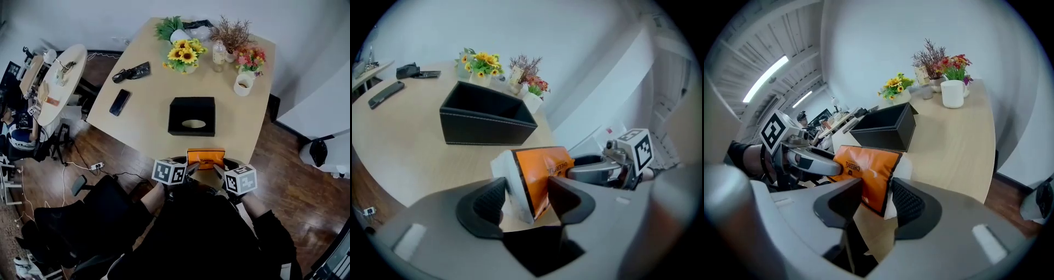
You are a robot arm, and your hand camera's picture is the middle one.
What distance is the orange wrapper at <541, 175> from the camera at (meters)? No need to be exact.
Approx. 0.10 m.
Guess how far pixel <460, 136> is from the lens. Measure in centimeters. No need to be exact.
Approx. 14 cm.
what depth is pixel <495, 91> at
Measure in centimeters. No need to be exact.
Approx. 21 cm.
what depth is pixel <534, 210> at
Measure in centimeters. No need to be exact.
Approx. 8 cm.
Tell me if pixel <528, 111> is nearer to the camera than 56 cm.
Yes.
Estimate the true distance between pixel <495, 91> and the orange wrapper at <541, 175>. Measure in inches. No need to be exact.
Approx. 10 in.
